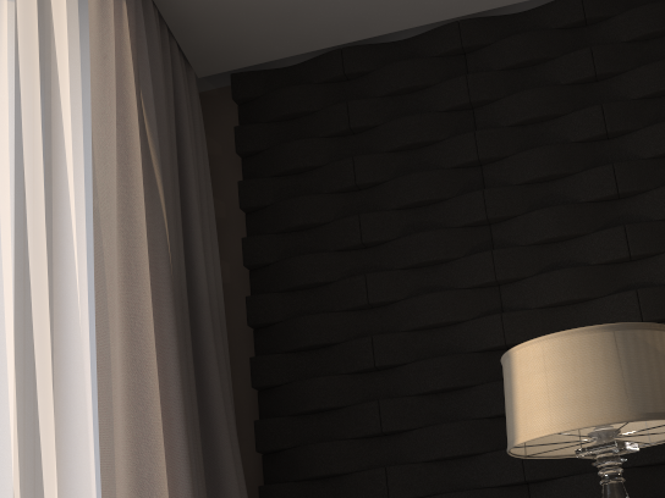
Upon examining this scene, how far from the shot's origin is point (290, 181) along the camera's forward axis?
3544 mm

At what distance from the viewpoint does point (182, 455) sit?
259cm

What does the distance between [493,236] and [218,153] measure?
103 cm

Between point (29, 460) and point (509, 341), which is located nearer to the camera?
point (29, 460)

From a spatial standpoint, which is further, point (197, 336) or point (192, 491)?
point (197, 336)

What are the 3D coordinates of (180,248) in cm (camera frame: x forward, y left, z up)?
(314, 44, 0)

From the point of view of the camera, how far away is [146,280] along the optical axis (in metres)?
2.68

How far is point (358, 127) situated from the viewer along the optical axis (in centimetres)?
350

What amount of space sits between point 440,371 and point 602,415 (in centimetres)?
90

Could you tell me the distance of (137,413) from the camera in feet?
8.35

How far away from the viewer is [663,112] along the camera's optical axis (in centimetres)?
321

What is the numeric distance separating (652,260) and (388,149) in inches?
35.7

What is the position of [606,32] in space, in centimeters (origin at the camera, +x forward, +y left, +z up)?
(335, -86, 68)

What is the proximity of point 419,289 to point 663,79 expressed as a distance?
3.20ft

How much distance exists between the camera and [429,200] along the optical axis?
334cm

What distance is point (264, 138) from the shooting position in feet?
11.8

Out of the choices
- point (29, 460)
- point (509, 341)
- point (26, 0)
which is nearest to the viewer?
point (29, 460)

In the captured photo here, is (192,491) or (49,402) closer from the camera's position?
(49,402)

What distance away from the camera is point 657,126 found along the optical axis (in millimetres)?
3172

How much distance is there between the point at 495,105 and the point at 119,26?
3.91 ft

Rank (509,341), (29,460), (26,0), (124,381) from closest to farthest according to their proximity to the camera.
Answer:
1. (29,460)
2. (26,0)
3. (124,381)
4. (509,341)

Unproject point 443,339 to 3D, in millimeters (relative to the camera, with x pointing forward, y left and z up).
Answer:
(3219, -334, -275)

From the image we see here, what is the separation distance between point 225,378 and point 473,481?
806 mm
